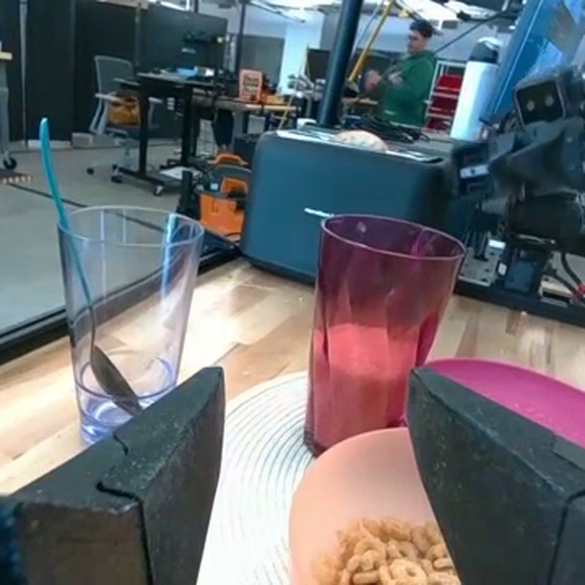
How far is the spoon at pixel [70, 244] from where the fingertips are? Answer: I estimate 8.7 inches.
